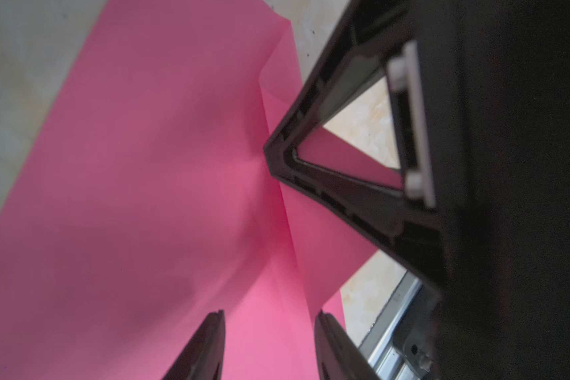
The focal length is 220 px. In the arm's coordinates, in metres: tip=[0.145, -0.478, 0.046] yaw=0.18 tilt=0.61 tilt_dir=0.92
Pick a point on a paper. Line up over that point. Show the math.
Paper: pixel (148, 230)
Spot straight below the gripper: (237, 286)
Offset right in the image ≈ -0.042 m
Offset up in the image ≈ 0.034 m
Image right, in the arm's axes = (cos(yaw), sin(yaw)) = (cos(0.18), sin(0.18)) = (0.984, 0.179)
Image up, in the arm's axes = (-sin(yaw), cos(yaw)) = (-0.179, 0.984)
Move = offset right × image right + offset up × image up = -0.042 × (0.984, 0.179) + 0.034 × (-0.179, 0.984) = (-0.047, 0.026) m
New position = tip + move = (0.145, -0.478) + (-0.047, 0.026) = (0.098, -0.452) m
Length of the move = √((-0.047)² + 0.026²) = 0.054 m
Lined up to begin with (within 0.02 m)? 0.054 ≥ 0.02, so no
